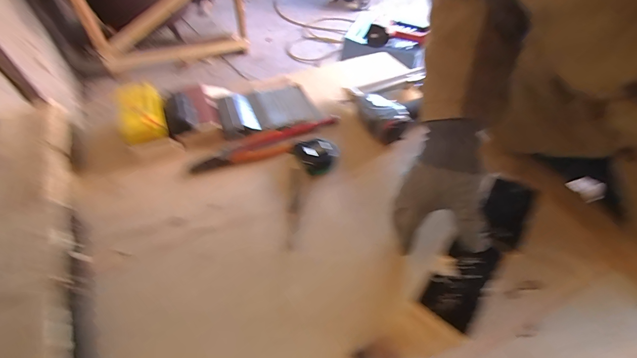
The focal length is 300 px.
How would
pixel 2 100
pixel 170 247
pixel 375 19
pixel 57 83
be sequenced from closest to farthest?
pixel 170 247, pixel 2 100, pixel 57 83, pixel 375 19

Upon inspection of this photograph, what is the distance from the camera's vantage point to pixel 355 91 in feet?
2.009

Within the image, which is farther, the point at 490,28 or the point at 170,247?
the point at 170,247

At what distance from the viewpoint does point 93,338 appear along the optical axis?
1.077 ft

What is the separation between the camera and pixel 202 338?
0.355 meters

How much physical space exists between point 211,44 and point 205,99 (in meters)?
1.276

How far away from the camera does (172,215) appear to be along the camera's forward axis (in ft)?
1.468

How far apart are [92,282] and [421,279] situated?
15.86 inches

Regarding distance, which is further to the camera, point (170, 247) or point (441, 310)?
point (170, 247)

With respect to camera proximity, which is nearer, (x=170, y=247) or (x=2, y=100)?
(x=170, y=247)

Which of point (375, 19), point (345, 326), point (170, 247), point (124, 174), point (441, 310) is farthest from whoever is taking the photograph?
point (375, 19)

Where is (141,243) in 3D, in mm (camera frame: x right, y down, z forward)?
(-248, 91, 414)

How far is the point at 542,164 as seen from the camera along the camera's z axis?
0.545m

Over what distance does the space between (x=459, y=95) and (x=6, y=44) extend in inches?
55.24

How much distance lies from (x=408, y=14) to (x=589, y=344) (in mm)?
2606

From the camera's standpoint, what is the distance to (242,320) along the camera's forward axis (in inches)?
14.69

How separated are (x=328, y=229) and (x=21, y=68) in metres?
1.297

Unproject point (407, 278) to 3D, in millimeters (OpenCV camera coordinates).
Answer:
(111, 124, 367)

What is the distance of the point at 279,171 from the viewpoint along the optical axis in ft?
1.693

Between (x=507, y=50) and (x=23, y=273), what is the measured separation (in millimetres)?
582

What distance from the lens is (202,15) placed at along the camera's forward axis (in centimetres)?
188.1

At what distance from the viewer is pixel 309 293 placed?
15.46 inches

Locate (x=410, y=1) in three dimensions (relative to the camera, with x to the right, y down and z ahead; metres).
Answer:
(0.743, -1.426, 2.382)
